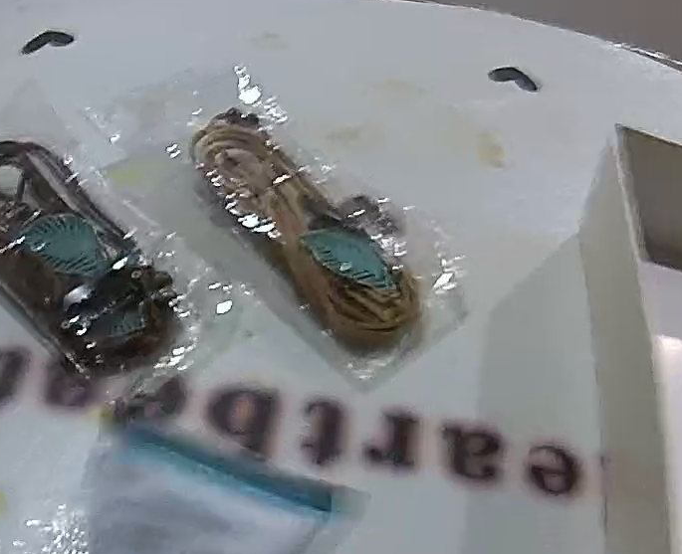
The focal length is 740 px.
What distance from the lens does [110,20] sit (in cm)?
41.4

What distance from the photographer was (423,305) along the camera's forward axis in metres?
0.256

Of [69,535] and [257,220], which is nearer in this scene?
[69,535]

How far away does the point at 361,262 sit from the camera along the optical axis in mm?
252

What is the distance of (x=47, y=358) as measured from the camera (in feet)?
0.726

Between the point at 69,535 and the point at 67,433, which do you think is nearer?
the point at 69,535

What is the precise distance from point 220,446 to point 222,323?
0.048m

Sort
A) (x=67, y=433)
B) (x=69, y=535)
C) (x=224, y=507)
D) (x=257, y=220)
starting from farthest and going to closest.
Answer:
(x=257, y=220) → (x=67, y=433) → (x=69, y=535) → (x=224, y=507)

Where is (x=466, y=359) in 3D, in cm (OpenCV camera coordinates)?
(4.2, 2.6, 24.3)

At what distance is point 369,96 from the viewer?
0.364 meters

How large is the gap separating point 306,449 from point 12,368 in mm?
97

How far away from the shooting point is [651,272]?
11.40 inches

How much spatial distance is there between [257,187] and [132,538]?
0.515ft

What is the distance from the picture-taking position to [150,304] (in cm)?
22.9

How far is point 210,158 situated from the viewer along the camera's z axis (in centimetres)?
27.9

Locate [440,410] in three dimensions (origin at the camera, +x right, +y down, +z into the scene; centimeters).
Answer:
(3.1, 4.0, 22.6)

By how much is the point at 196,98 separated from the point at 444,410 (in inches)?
7.89

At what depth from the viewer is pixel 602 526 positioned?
20.3cm

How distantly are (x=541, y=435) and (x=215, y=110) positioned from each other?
0.207 meters

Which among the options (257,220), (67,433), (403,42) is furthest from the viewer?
(403,42)

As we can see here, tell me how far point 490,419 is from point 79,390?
12.8 centimetres

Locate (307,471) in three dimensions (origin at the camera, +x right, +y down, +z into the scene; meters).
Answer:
(-0.009, 0.054, 0.203)
